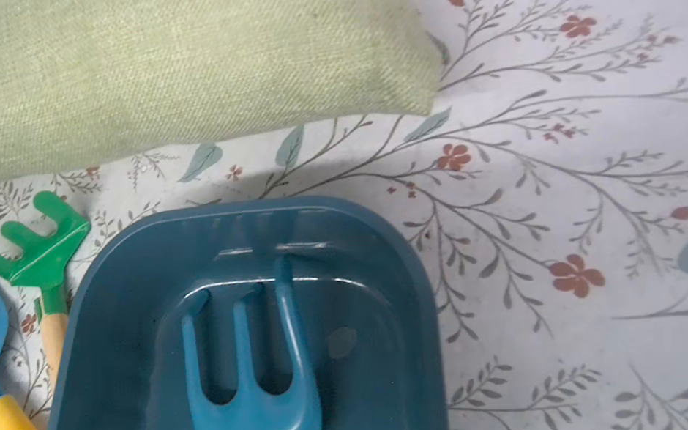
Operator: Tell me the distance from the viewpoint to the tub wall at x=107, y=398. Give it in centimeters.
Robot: Somewhere near 22.5 cm.
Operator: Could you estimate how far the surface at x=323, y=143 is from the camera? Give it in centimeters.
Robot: I'd estimate 30.0 cm.
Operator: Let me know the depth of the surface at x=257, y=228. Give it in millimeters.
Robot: Its depth is about 228 mm.
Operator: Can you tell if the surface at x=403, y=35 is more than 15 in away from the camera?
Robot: No.
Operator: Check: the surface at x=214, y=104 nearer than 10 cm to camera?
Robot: No.
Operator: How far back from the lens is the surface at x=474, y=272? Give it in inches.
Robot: Its depth is about 10.1 in.
